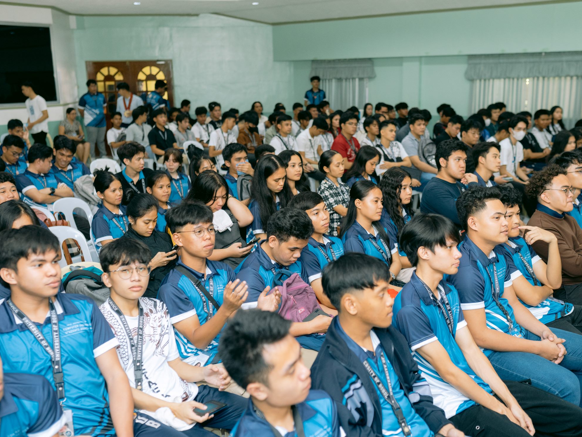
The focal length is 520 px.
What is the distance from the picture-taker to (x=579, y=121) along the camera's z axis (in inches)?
254

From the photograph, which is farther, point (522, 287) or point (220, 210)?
point (220, 210)

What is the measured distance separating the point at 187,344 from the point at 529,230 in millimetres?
2035

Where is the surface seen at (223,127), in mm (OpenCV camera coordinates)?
(-991, -1327, 7573)

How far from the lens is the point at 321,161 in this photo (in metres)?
4.61

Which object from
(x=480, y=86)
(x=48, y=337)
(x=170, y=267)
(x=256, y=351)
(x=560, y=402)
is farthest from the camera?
(x=480, y=86)

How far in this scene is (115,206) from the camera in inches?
153

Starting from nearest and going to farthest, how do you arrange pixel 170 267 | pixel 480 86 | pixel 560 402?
pixel 560 402, pixel 170 267, pixel 480 86

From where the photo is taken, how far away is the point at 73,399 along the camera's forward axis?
1.77 meters

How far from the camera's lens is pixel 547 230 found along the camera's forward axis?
3.11m

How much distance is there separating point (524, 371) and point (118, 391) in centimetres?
175

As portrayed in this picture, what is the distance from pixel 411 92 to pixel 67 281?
10313 mm

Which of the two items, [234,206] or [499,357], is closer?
[499,357]

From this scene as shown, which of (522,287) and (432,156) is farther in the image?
(432,156)

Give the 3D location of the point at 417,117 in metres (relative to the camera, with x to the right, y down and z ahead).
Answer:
(1.60, -1.28, 6.49)

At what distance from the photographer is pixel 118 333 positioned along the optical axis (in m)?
2.01

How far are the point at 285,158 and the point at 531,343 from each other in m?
2.50

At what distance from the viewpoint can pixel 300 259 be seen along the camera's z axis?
2.93 meters

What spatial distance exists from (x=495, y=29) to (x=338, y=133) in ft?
13.8

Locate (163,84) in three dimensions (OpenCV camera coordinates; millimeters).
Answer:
(-2592, -2715, 10489)

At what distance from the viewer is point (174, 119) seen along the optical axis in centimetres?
958

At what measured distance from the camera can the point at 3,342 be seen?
66.6 inches

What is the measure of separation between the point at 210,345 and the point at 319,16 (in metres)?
10.2
